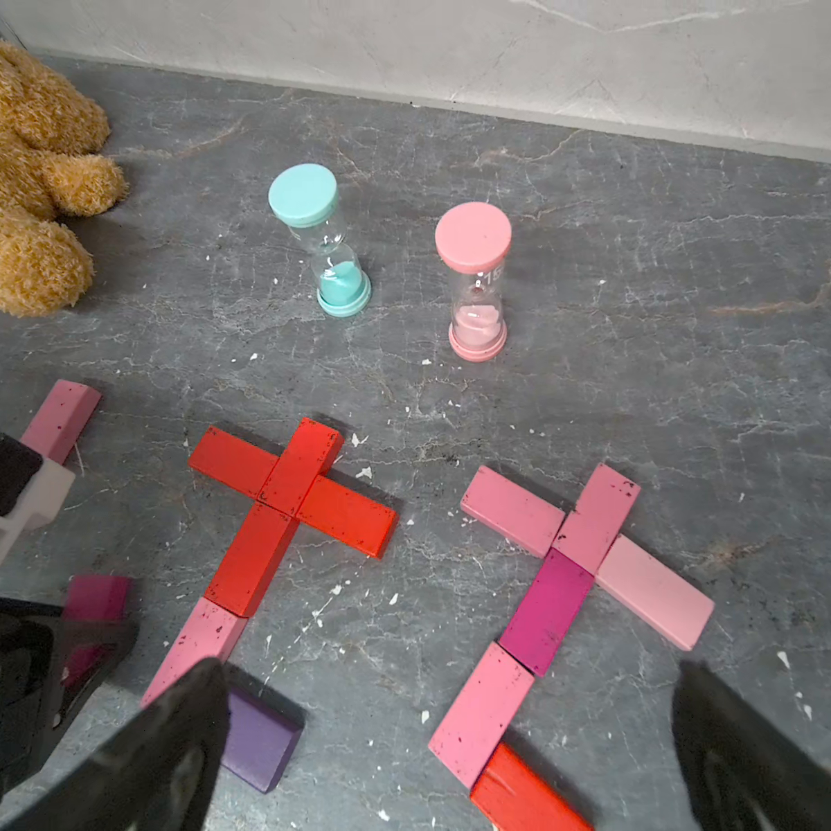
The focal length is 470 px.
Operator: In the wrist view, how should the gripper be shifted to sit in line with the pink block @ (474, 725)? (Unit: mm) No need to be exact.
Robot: right by 8 and down by 159
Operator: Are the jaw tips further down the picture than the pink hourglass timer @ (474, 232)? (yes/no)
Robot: Yes
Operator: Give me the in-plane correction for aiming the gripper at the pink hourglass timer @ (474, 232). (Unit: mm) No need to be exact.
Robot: right by 8 and up by 57
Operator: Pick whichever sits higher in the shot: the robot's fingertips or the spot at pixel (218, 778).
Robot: The robot's fingertips
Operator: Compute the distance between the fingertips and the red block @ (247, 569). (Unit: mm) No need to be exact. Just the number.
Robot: 233
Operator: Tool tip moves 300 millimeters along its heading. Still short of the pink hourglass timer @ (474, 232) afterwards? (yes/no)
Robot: No
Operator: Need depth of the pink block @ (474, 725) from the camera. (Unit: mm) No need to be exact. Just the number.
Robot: 247
